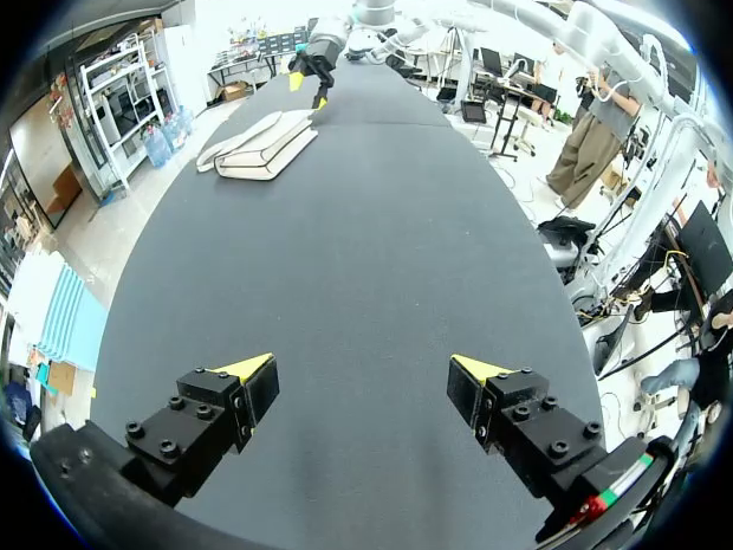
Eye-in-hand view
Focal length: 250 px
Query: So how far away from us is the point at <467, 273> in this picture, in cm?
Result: About 28.7 cm
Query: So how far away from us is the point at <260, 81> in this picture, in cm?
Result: About 348.2 cm
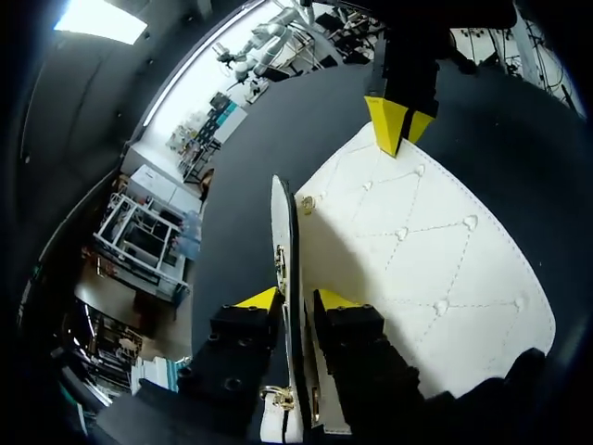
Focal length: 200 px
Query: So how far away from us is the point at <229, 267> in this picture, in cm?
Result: About 33.0 cm
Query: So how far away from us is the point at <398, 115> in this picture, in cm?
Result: About 10.1 cm
